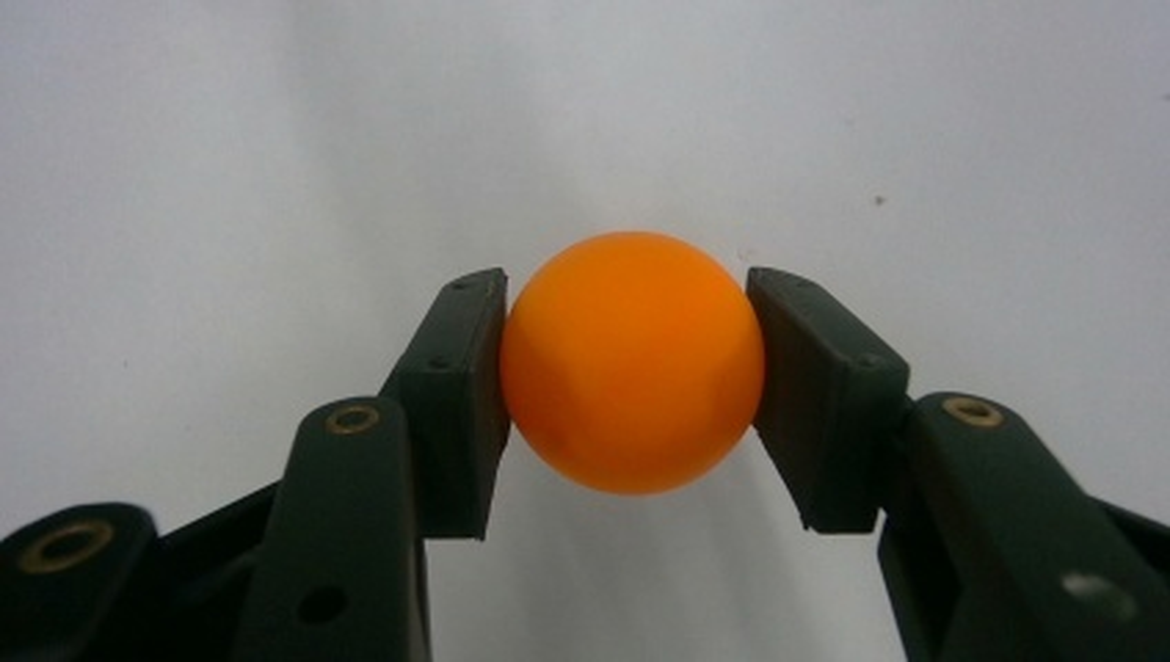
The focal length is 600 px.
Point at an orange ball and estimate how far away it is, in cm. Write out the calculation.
Location: (630, 348)
Endpoints: (540, 271), (725, 456)
Span in pixels = sqrt((725 - 540)**2 + (456 - 271)**2) = 262 px
Physical span ~ 4.1 cm
Depth = focal length * physical span / span in pixels = 600 * 4.1 / 262 = 9.4 cm
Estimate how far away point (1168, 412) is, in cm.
13.7
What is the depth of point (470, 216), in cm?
16.5
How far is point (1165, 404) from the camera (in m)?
0.137
